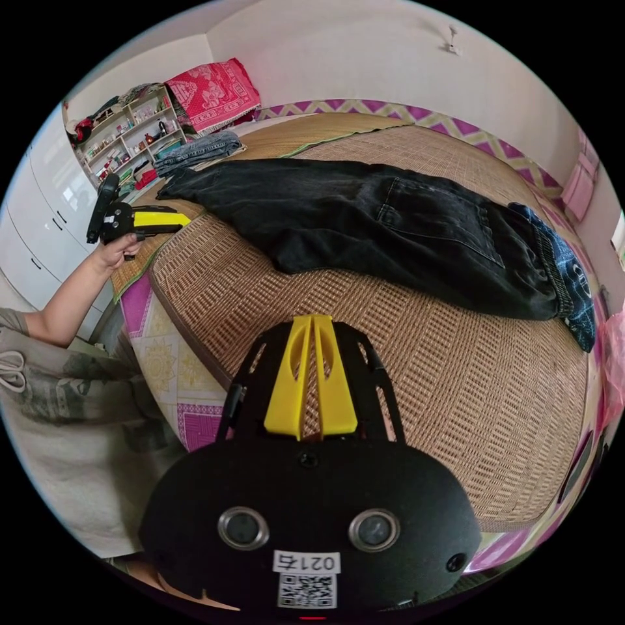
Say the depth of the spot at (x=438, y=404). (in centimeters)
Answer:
About 20.0 cm.
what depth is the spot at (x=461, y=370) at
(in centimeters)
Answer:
About 21.3 cm.
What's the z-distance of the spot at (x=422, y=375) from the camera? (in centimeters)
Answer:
About 21.9 cm.
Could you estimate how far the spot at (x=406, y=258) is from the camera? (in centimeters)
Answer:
About 26.6 cm.
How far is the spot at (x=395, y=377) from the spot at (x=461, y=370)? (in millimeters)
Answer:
About 107 mm.
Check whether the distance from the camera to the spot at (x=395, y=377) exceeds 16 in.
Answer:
No.
